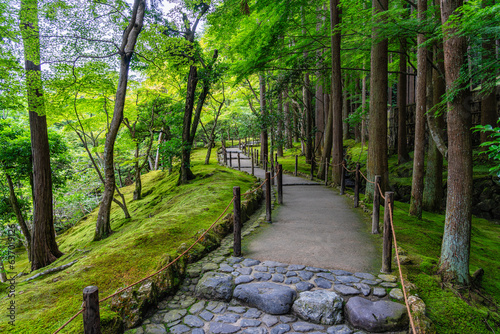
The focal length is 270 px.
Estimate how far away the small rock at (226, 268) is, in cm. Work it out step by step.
Endpoints: (218, 267), (234, 270)
Physical size: about 26.4 cm
Size in pixels = sqrt((234 - 218)^2 + (270 - 267)^2) = 16 px
Distance = focal length * physical size / size in pixels = 270 * 26.4 / 16 = 445.5 cm
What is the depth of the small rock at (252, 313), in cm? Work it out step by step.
Endpoints: (243, 313), (260, 316)
Physical size: about 21.5 cm
Size in pixels = sqrt((260 - 243)^2 + (316 - 313)^2) = 17 px
Distance = focal length * physical size / size in pixels = 270 * 21.5 / 17 = 341.5 cm
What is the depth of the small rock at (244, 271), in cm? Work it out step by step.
Endpoints: (235, 270), (252, 270)
Physical size: about 27.3 cm
Size in pixels = 252 - 235 = 17 px
Distance = focal length * physical size / size in pixels = 270 * 27.3 / 17 = 433.6 cm
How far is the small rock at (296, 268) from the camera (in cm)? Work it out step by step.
Endpoints: (287, 267), (304, 268)
Physical size: about 26.9 cm
Size in pixels = sqrt((304 - 287)^2 + (268 - 267)^2) = 17 px
Distance = focal length * physical size / size in pixels = 270 * 26.9 / 17 = 427.2 cm
